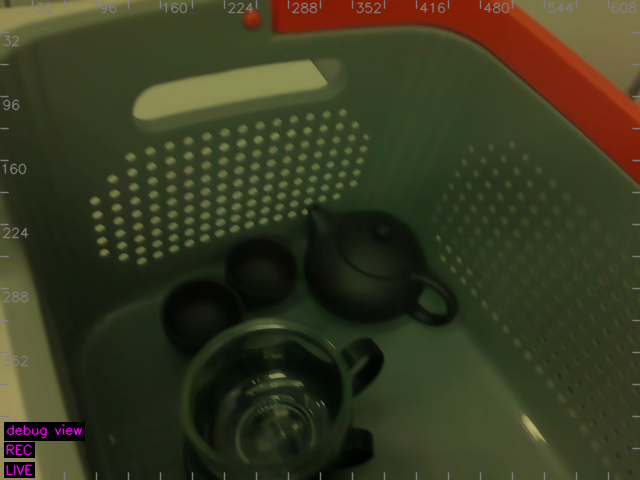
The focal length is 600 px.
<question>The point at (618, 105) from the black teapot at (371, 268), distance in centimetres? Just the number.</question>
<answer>16</answer>
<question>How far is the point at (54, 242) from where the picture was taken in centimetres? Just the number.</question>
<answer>29</answer>
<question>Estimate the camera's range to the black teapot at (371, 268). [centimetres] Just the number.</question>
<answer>36</answer>
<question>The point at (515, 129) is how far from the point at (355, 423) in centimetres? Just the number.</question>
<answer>19</answer>
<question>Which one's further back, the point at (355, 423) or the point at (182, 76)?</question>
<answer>point at (355, 423)</answer>
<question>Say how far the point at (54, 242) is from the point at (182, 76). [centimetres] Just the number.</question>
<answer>10</answer>
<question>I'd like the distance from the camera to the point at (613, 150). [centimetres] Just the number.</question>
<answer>28</answer>
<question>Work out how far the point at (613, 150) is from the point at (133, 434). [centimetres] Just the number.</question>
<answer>28</answer>
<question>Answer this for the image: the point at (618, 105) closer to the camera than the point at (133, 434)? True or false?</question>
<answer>true</answer>
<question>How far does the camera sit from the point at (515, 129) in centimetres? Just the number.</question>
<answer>32</answer>
